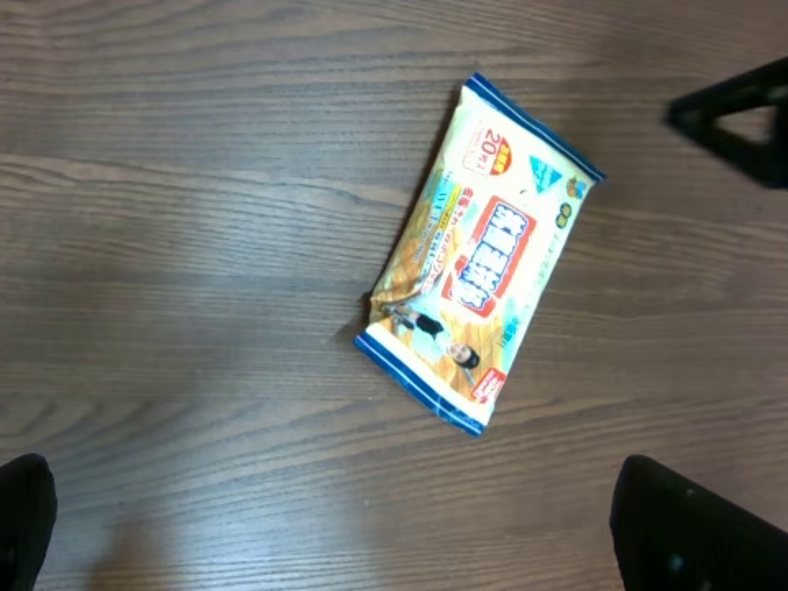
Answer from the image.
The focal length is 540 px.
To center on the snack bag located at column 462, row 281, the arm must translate right.
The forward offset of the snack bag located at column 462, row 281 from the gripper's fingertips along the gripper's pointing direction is 30.1 centimetres.
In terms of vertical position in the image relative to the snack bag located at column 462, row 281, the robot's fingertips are further down.
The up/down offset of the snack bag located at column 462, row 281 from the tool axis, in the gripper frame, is 9.6 centimetres down.
